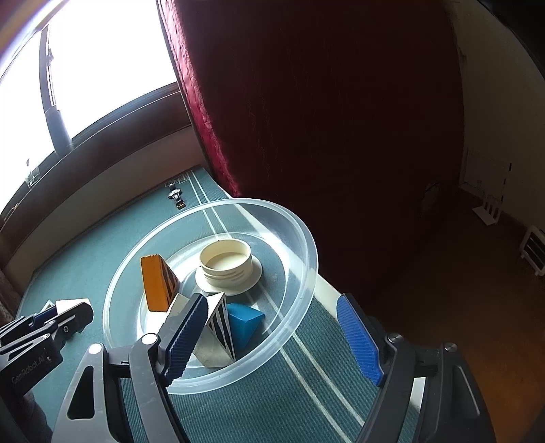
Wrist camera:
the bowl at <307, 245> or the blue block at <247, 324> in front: The blue block
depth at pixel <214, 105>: 289 mm
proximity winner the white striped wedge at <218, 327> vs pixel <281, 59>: The white striped wedge at <218, 327>
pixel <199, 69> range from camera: 244 mm
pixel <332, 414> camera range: 97 mm
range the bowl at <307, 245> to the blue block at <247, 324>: 78 mm
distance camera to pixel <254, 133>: 334 mm
